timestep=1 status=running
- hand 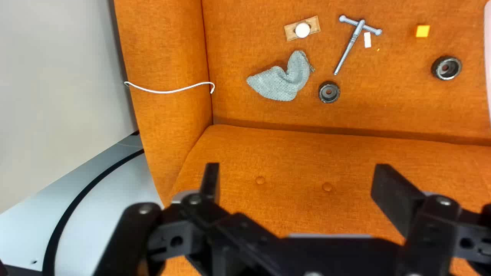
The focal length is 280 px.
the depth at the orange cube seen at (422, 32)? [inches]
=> 27.4 in
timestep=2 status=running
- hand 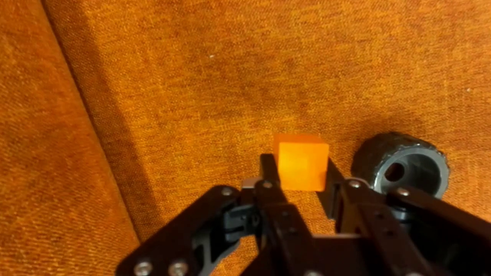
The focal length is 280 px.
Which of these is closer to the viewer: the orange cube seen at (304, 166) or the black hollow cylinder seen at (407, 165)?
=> the orange cube
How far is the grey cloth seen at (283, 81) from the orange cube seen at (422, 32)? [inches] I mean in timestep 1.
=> 14.2 in
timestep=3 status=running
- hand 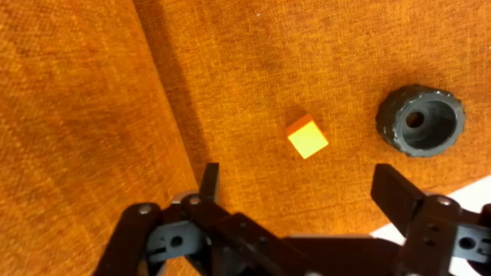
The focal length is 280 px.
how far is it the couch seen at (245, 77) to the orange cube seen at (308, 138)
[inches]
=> 3.0 in
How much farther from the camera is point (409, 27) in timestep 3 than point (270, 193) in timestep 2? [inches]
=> 4.3 in
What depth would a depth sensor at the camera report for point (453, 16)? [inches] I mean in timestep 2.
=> 7.8 in
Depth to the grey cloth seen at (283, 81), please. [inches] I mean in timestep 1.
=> 31.5 in
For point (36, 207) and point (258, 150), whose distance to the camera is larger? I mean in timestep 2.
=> point (258, 150)
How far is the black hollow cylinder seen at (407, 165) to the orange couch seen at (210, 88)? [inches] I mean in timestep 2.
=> 6.1 in
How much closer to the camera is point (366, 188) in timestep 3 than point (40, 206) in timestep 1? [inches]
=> 30.6 in
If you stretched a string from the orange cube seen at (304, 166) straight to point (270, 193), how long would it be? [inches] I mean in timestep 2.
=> 1.3 in
